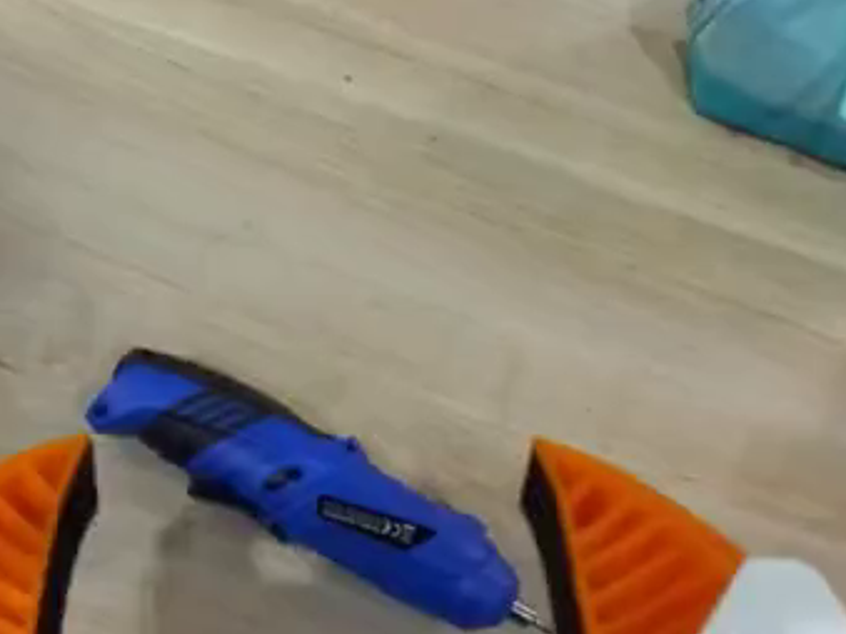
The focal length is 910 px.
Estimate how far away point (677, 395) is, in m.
0.447
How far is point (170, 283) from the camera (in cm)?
43.7
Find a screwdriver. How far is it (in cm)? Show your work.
Pixel: (315, 485)
Endpoints: (107, 382), (520, 594)
Span in pixels = √((520 − 107)² + (594 − 382)²) = 464 px
Real span ≈ 19.9 cm
Distance = focal length × real span / span in pixels = 910 × 19.9 / 464 = 39.0 cm
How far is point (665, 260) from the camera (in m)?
0.456
